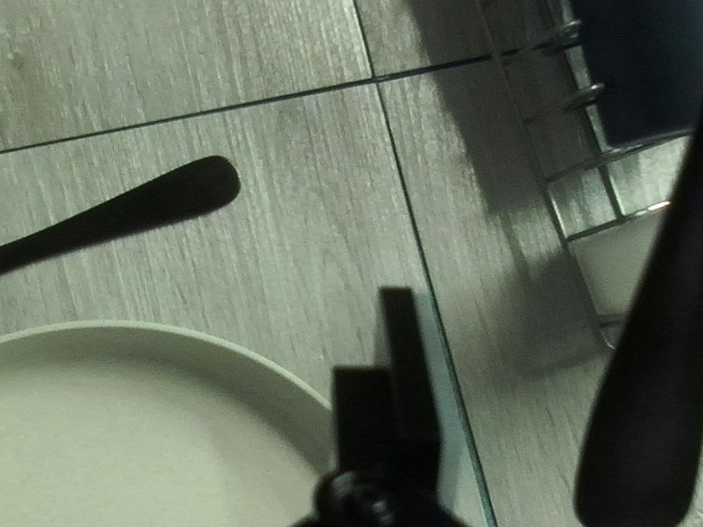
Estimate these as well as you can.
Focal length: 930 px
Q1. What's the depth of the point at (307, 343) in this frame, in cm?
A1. 38 cm.

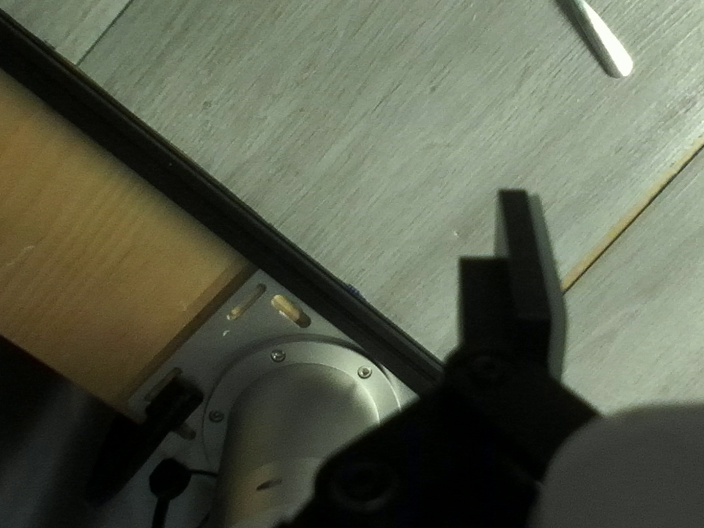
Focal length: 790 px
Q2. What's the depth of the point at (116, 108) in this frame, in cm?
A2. 46 cm.

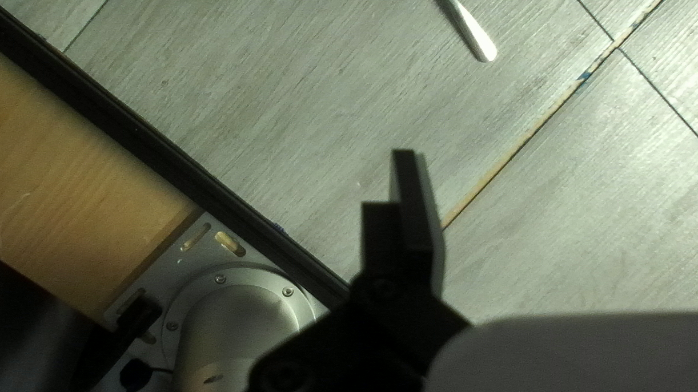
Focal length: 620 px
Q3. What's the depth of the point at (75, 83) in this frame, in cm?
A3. 43 cm.

